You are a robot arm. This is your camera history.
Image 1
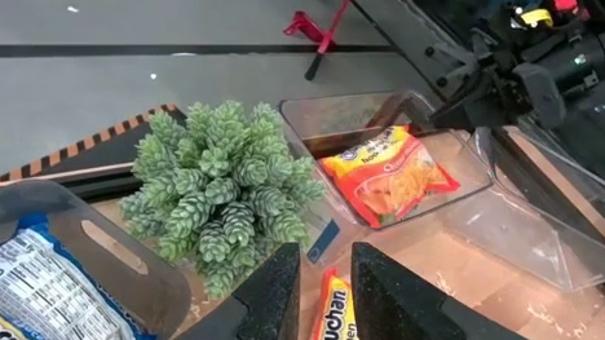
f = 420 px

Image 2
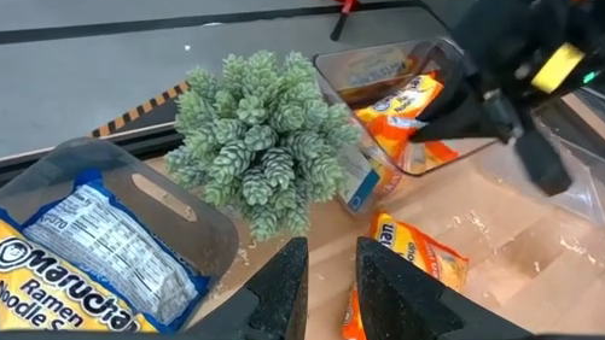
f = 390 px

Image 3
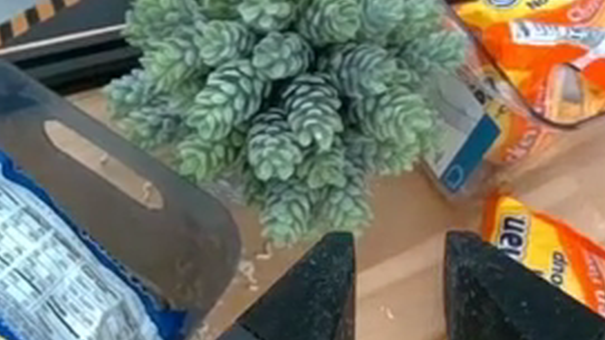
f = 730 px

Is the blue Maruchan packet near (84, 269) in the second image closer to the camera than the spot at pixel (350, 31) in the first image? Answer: Yes
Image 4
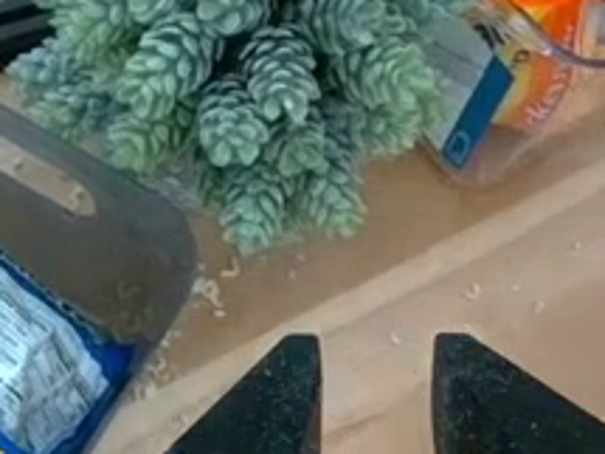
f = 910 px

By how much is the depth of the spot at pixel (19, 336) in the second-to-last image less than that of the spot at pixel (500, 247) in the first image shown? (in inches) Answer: 11.4 inches
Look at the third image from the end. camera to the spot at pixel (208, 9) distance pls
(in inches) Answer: 78.5 inches
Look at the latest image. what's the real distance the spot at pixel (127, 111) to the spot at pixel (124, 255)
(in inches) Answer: 1.9 inches
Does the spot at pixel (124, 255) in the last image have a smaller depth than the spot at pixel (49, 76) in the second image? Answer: Yes
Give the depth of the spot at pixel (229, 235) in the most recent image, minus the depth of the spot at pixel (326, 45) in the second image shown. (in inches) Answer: -74.3 inches
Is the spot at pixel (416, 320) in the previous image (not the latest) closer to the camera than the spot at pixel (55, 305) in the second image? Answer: No
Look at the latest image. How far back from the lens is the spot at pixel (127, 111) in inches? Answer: 10.9 inches
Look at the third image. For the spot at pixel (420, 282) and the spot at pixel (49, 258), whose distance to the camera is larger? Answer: The spot at pixel (420, 282)
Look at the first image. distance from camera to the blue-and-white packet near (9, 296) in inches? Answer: 9.4 inches
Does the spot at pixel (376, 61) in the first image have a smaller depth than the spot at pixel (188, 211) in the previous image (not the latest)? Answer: No
